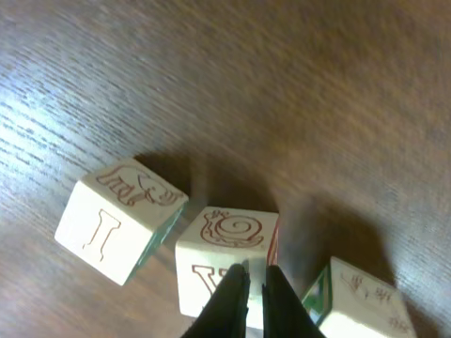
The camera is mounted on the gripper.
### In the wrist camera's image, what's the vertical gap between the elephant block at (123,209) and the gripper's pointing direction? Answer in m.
0.018 up

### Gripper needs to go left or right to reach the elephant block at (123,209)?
left

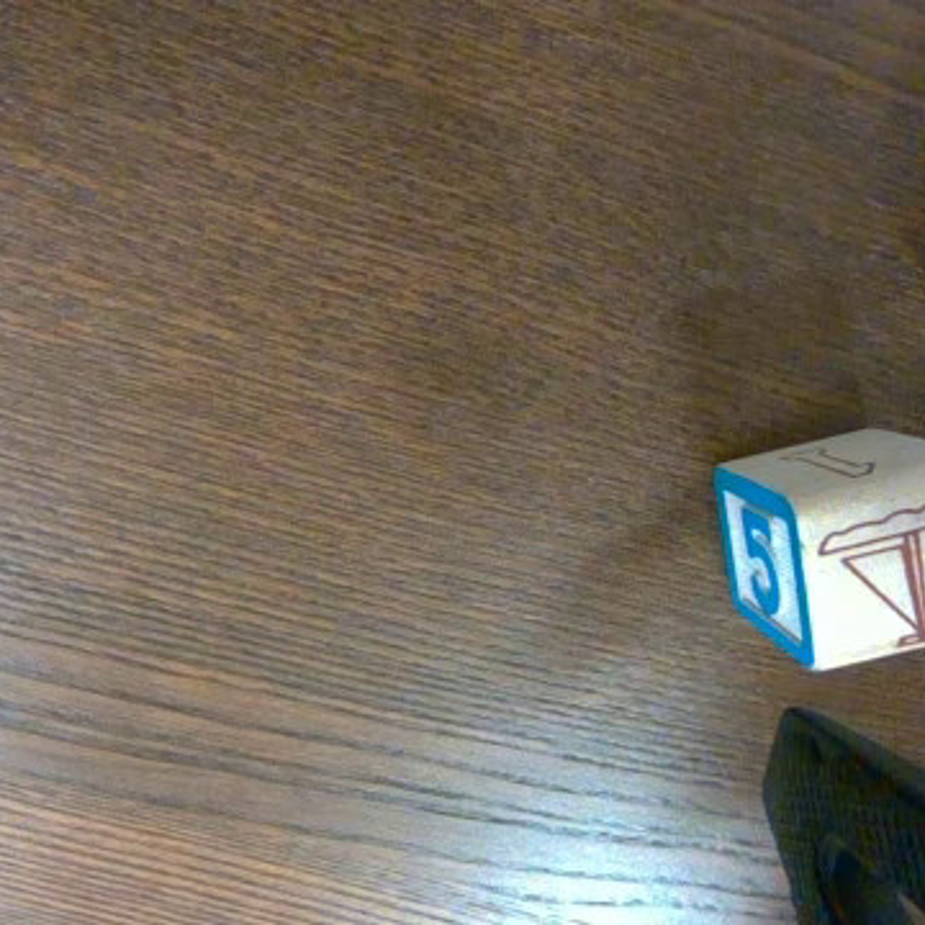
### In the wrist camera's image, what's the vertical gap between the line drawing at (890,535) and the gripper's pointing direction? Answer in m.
0.005 up

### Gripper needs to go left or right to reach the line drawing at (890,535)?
right

